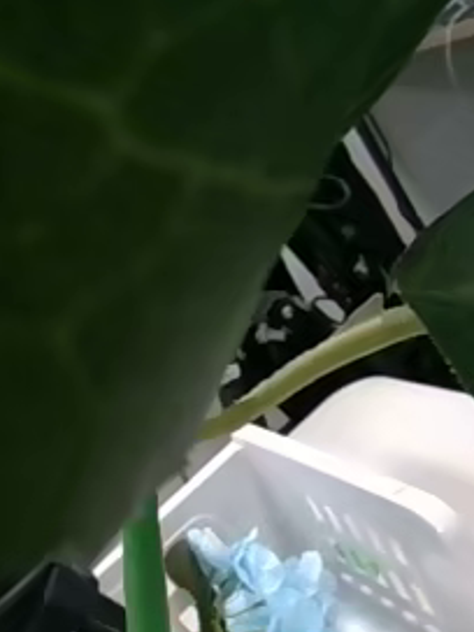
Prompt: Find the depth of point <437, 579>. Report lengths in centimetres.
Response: 52.3 cm.

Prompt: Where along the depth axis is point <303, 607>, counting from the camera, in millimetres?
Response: 547 mm.

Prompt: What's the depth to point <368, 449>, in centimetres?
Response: 81.1 cm.

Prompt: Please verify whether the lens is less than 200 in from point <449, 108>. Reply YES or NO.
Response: YES.

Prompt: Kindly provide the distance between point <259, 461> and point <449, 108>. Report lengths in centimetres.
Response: 201.7 cm.

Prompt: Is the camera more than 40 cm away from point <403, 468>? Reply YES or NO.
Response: YES.

